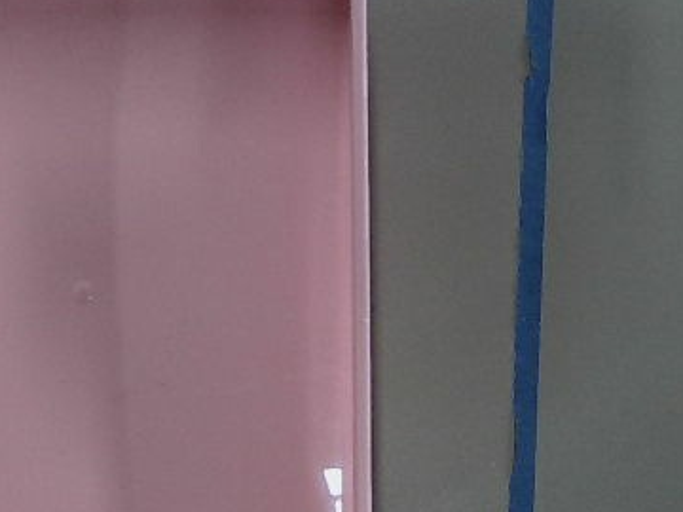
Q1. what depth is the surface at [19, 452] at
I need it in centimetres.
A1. 37.1 cm from the camera.

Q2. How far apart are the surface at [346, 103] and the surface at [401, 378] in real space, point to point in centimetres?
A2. Around 11.4 cm, point to point.

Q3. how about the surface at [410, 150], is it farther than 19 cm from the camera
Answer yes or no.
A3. yes

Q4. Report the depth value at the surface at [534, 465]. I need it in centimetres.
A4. Close to 35.9 cm.

